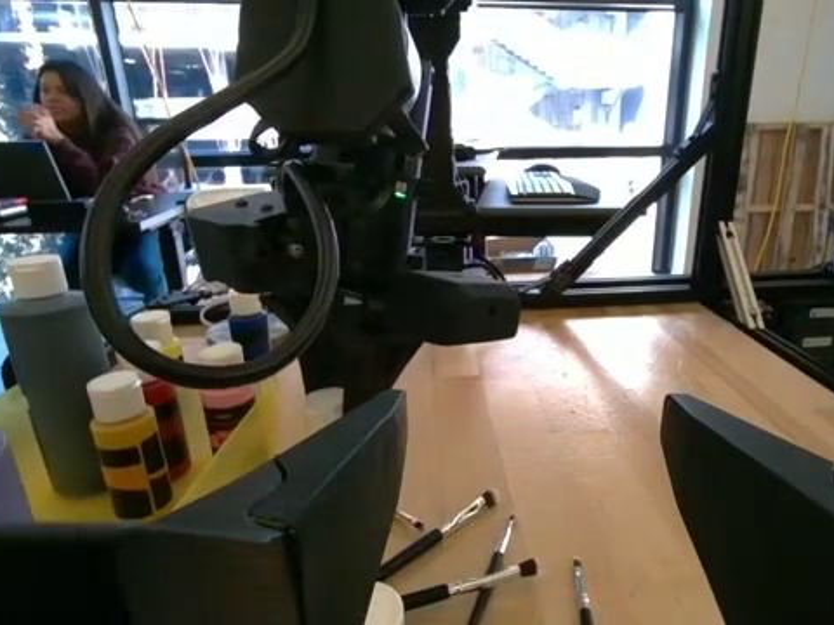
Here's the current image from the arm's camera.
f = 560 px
Input: If the grey bottle at pixel (52, 339) were knocked directly away from the silver ferrule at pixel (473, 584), would it slide toward the left or right edge of the picture?
a) left b) right
Output: a
Input: If you reflected this image in a mirror held along its side edge, would the reflection show the grey bottle at pixel (52, 339) to the right or left of the silver ferrule?
a) right b) left
Output: a
